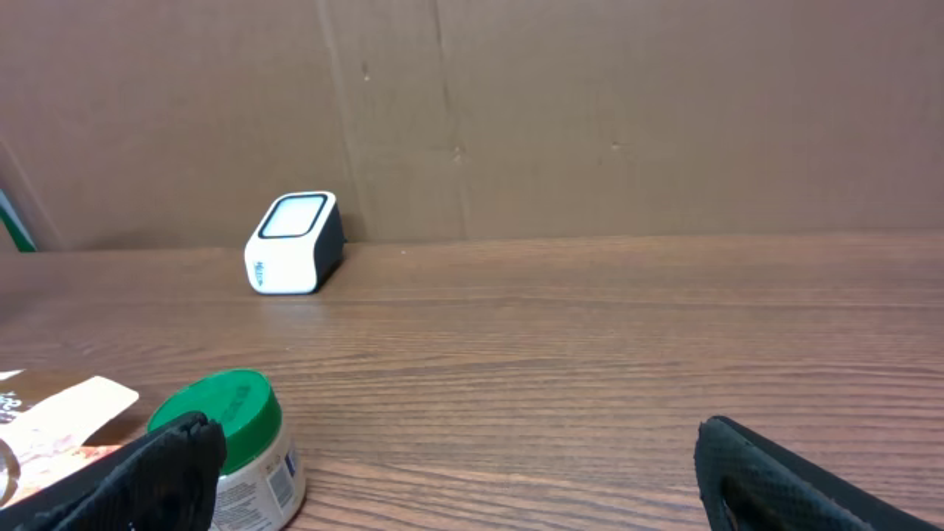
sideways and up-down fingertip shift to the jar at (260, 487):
116 mm to the left / 151 mm down
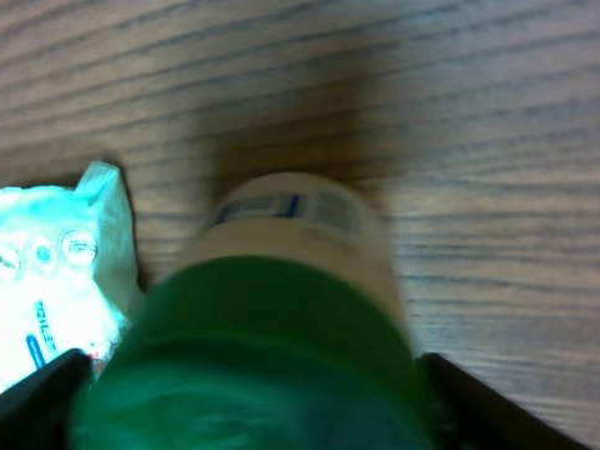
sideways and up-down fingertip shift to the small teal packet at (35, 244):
77 mm to the left / 8 mm up
